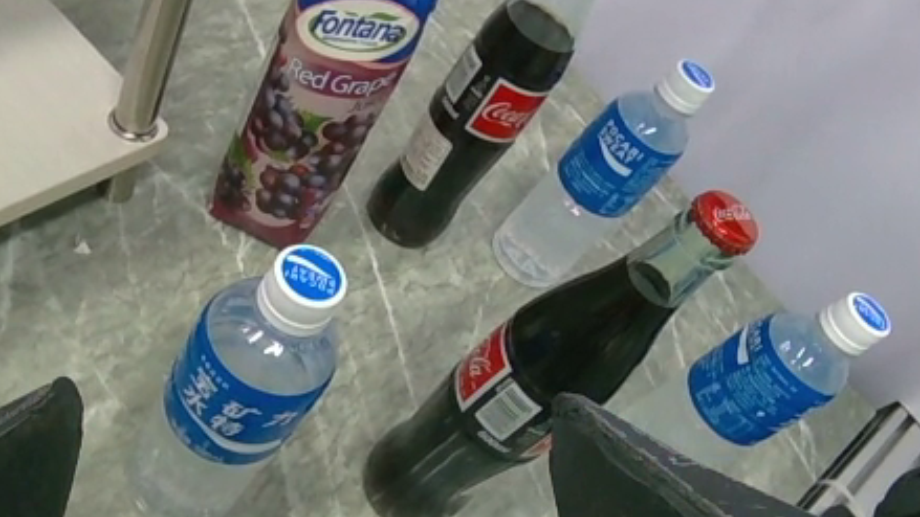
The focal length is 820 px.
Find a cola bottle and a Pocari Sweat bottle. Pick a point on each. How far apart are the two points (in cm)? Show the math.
Cola bottle: pixel (587, 331), depth ≈ 35.5 cm
Pocari Sweat bottle: pixel (256, 363), depth ≈ 32.8 cm
Difference in the image plane ≈ 14.1 cm
Depth difference = 35.5 - 32.8 = 2.7 cm
Distance = √(difference in the image plane² + depth difference²) = √(14.1² + 2.7²) = 14.4 cm
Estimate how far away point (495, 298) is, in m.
0.652
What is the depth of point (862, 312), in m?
0.456
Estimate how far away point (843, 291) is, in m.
0.798
